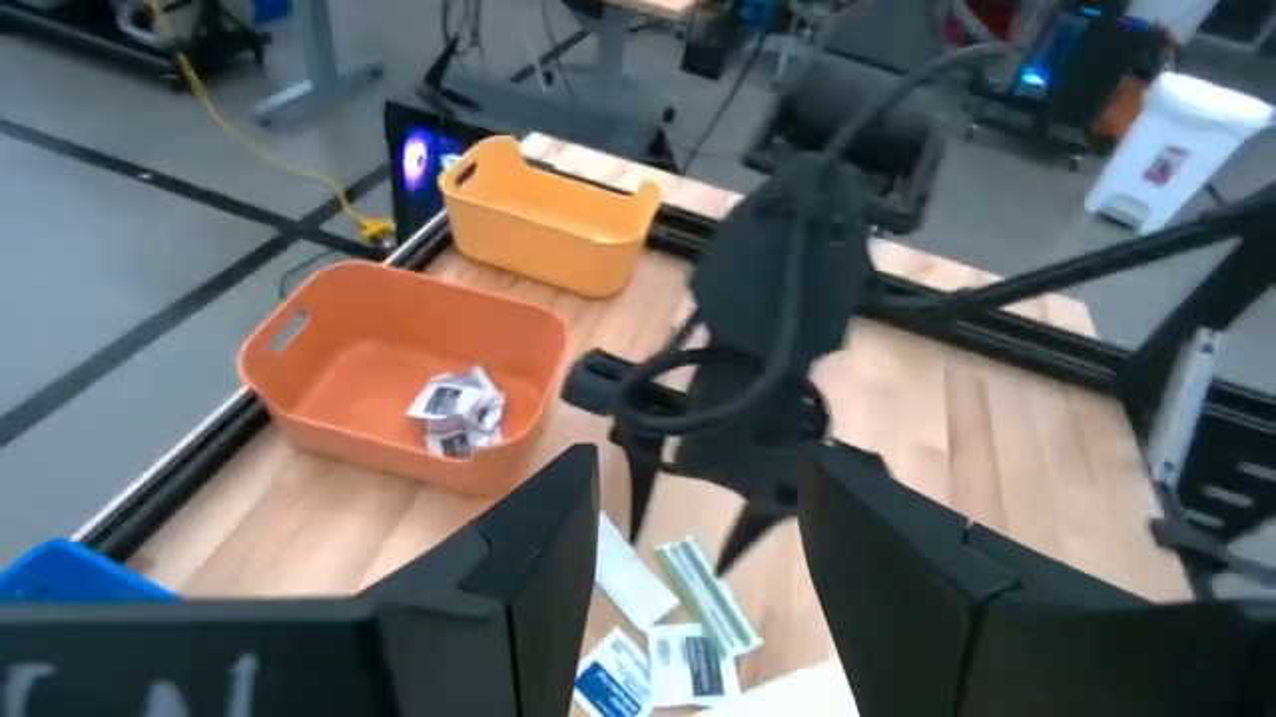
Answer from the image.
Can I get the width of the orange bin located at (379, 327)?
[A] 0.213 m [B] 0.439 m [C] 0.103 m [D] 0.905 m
A
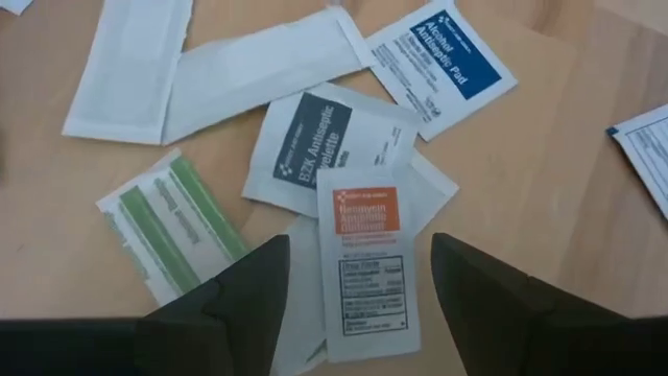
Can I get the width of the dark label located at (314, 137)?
0.020 m
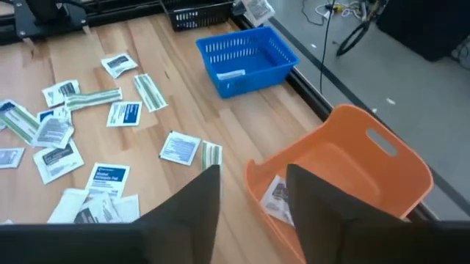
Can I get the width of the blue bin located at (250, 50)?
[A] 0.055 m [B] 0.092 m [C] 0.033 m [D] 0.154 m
D
